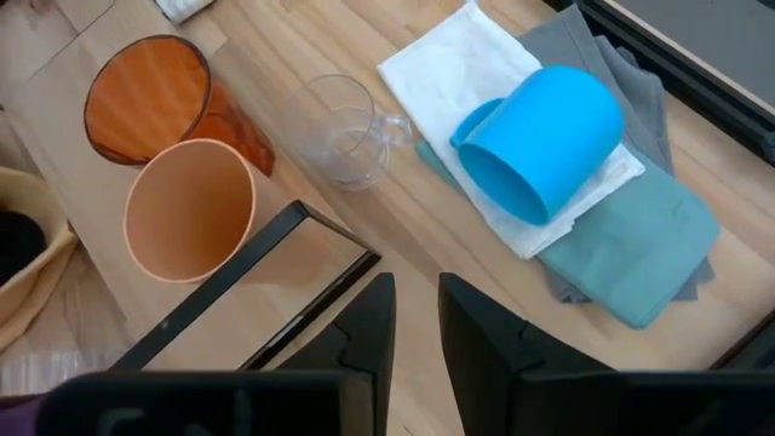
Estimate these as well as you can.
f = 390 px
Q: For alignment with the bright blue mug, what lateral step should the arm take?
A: right: 3.5 inches
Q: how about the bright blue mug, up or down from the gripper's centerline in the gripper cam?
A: up
